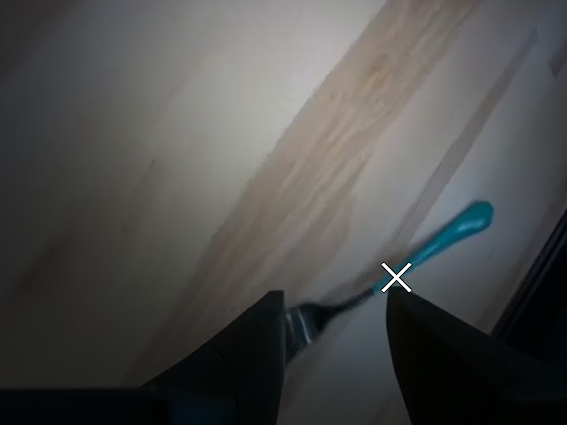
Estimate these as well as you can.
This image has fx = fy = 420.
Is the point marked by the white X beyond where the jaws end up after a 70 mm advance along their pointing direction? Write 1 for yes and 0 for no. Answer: 1
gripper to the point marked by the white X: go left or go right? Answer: right
